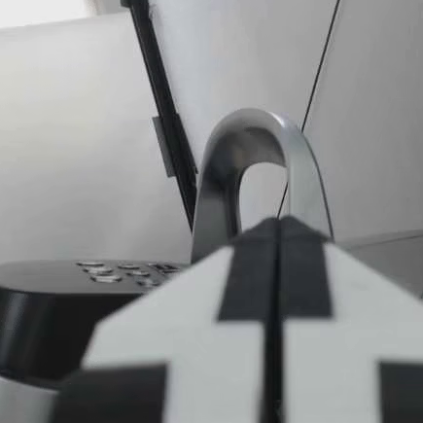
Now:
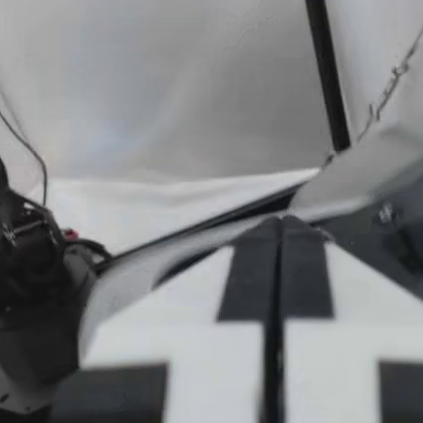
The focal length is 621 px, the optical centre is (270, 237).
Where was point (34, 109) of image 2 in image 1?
out of view
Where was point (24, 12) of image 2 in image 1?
out of view
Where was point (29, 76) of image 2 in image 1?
out of view
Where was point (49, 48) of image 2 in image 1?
out of view
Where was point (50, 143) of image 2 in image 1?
out of view
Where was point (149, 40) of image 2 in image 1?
[50, 254]
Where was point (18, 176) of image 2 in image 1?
out of view
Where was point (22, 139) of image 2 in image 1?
out of view
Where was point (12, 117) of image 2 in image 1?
out of view
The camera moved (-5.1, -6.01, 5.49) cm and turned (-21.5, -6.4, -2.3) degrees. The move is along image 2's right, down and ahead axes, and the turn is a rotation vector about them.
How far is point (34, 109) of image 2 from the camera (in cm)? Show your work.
In image 1: out of view, so can't triangulate
Depth ~ 95.8 cm
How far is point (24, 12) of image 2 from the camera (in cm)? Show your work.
In image 1: out of view, so can't triangulate
Depth ~ 83.6 cm
